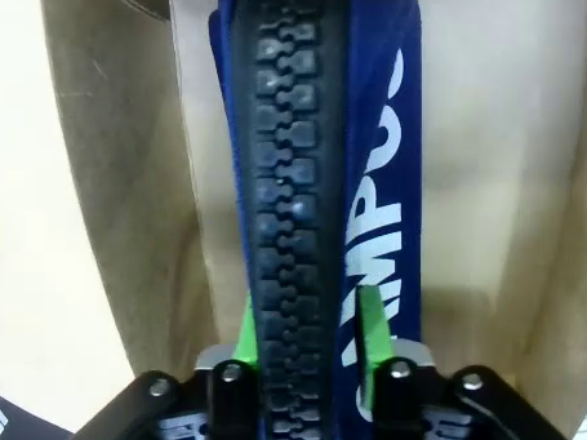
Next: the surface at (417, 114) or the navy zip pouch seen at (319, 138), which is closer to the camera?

the navy zip pouch seen at (319, 138)

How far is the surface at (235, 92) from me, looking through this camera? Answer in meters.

0.10 meters

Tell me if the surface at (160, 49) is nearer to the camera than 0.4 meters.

yes

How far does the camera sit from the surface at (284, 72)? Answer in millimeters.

94 millimeters

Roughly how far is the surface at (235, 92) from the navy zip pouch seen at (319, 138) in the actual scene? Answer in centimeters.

2 centimeters

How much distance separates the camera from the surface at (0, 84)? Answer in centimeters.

12 centimeters

